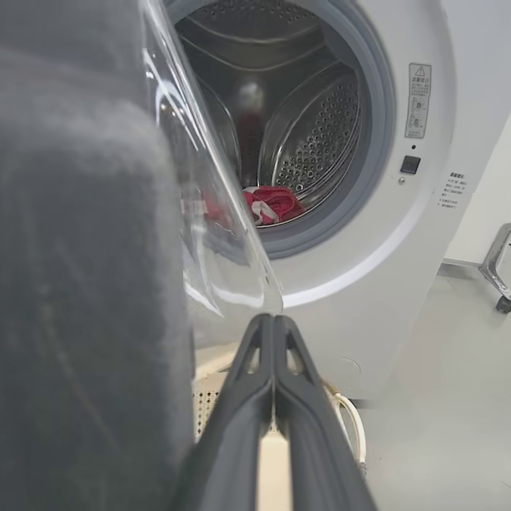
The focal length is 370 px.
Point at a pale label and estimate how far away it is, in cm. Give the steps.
Location: (420, 99)
Edges: (416, 138), (421, 63)
Span in the image = √((421 - 416)² + (138 - 63)²) = 75 px
Actual span ≈ 7.8 cm
Distance = focal length × actual span / span in the image = 370 × 7.8 / 75 = 38.5 cm
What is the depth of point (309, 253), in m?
0.510
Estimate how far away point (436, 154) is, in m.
0.436
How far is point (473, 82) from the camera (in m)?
0.386
